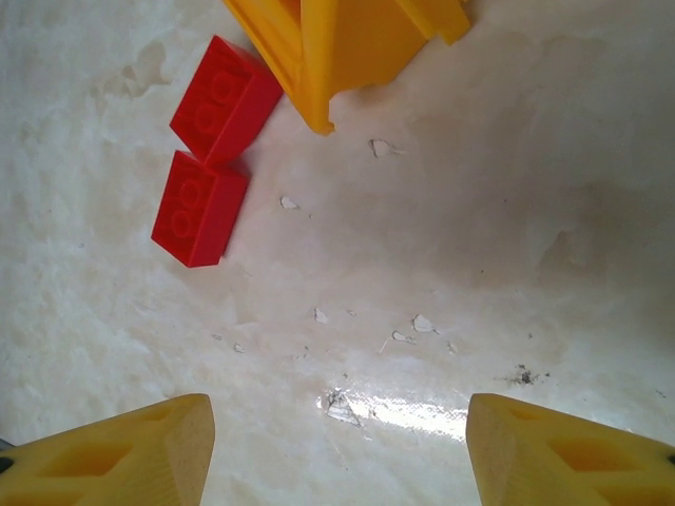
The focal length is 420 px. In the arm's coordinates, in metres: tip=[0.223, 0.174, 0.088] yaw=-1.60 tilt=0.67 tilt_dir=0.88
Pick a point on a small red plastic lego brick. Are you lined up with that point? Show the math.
Small red plastic lego brick: pixel (203, 199)
Spot straight below the gripper: (446, 339)
Offset right in the image ≈ -0.107 m
Offset up in the image ≈ 0.056 m
Image right, in the arm's axes = (cos(yaw), sin(yaw)) = (cos(-1.60), sin(-1.60)) = (-0.029, -1.000)
Image up, in the arm's axes = (-sin(yaw), cos(yaw)) = (1.000, -0.029)
Move = offset right × image right + offset up × image up = -0.107 × (-0.029, -1.000) + 0.056 × (1.000, -0.029) = (0.059, 0.105) m
Target = tip + move = (0.223, 0.174) + (0.059, 0.105) = (0.282, 0.279) m
Distance to move = √(0.059² + 0.105²) = 0.120 m
Lined up (within 0.02 m)? 0.120 ≥ 0.02, so no
